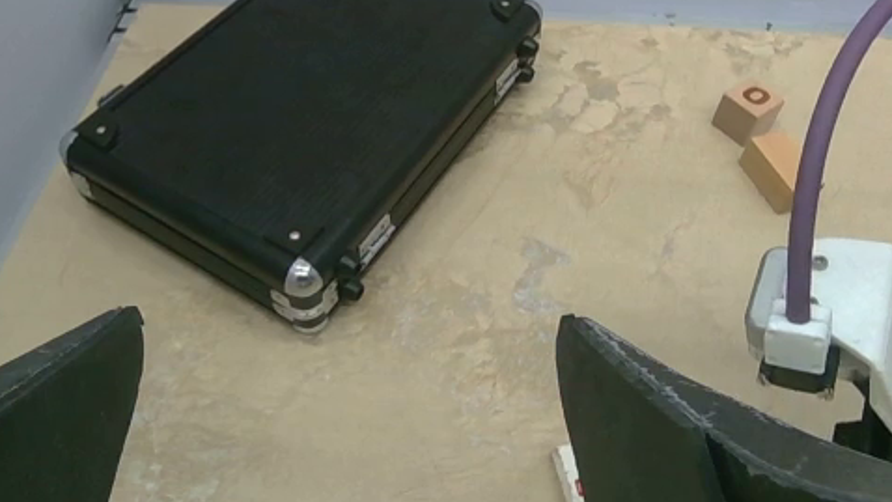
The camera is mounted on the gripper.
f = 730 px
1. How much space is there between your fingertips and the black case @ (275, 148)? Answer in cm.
It measures 31 centimetres.
